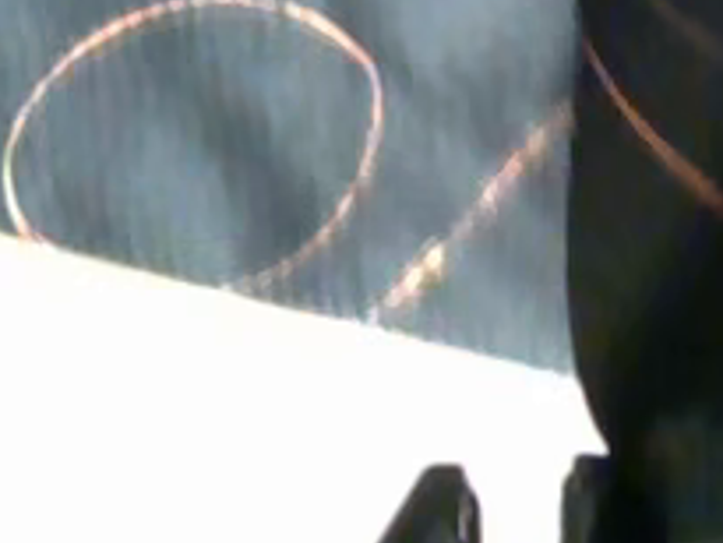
[INFO] estimated 3D distance, the spot at <449, 319> to the spot at <636, 456>: 1.0 inches
[INFO] viewer distance to the spot at <460, 379>: 5.2 inches
[INFO] camera range to the spot at <636, 456>: 4.4 inches
[INFO] distance camera to the spot at <611, 86>: 3.8 inches
